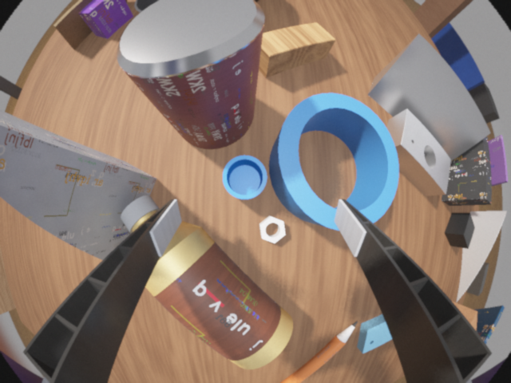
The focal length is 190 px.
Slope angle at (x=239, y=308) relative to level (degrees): 39
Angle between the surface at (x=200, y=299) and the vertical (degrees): 74
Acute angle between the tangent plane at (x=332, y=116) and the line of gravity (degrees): 0
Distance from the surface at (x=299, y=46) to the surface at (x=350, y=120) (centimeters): 8.7
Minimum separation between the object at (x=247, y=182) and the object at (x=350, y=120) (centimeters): 0.6
